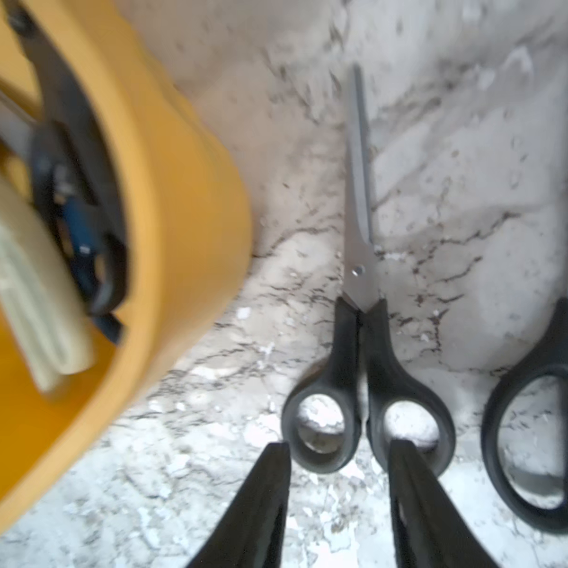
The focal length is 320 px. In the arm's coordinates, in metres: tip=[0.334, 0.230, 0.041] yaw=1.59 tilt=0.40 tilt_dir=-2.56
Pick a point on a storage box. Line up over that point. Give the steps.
Storage box: pixel (178, 246)
Where the gripper would land: (346, 419)
Error right in the image ≈ -0.027 m
Error up in the image ≈ 0.061 m
Image right, in the arm's axes = (cos(yaw), sin(yaw)) = (cos(1.59), sin(1.59)) = (-0.019, 1.000)
Image up, in the arm's axes = (-sin(yaw), cos(yaw)) = (-1.000, -0.019)
Move = error right · image right + error up · image up = -0.027 · (-0.019, 1.000) + 0.061 · (-1.000, -0.019) = (-0.060, -0.028) m
New position = tip + move = (0.334, 0.230) + (-0.060, -0.028) = (0.274, 0.202) m
Length of the move = √((-0.060)² + (-0.028)²) = 0.066 m
Lined up already (within 0.02 m)? 0.066 ≥ 0.02, so no
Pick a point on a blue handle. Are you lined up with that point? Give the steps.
Blue handle: pixel (84, 235)
Where the gripper would land: (346, 419)
Error right in the image ≈ -0.095 m
Error up in the image ≈ 0.062 m
Image right, in the arm's axes = (cos(yaw), sin(yaw)) = (cos(1.59), sin(1.59)) = (-0.019, 1.000)
Image up, in the arm's axes = (-sin(yaw), cos(yaw)) = (-1.000, -0.019)
Move = error right · image right + error up · image up = -0.095 · (-0.019, 1.000) + 0.062 · (-1.000, -0.019) = (-0.060, -0.096) m
New position = tip + move = (0.334, 0.230) + (-0.060, -0.096) = (0.274, 0.134) m
Length of the move = √((-0.060)² + (-0.096)²) = 0.113 m
Lined up (within 0.02 m)? 0.113 ≥ 0.02, so no
